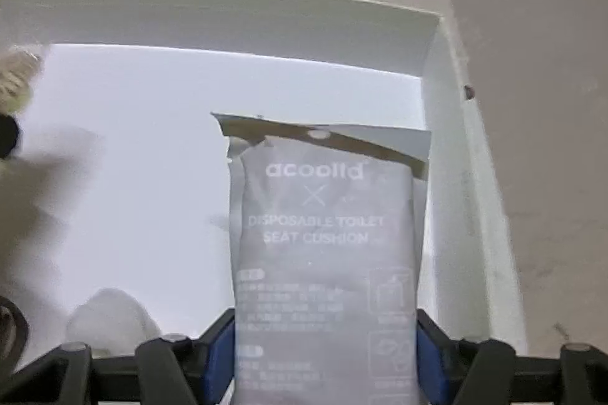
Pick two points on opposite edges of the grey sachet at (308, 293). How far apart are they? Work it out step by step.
Real span: about 4.9 cm
Opposite edges: (235, 293), (415, 293)
Span in pixels = 415 - 235 = 180 px
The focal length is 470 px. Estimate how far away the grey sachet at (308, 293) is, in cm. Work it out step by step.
Distance from the camera = focal length * real span / span in pixels = 470 * 4.9 / 180 = 12.8 cm
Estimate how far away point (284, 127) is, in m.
0.139
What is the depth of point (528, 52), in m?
0.358
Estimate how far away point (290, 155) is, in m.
0.136
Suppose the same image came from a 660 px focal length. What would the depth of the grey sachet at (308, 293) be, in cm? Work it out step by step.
Distance from the camera = focal length * real span / span in pixels = 660 * 4.9 / 180 = 18.0 cm
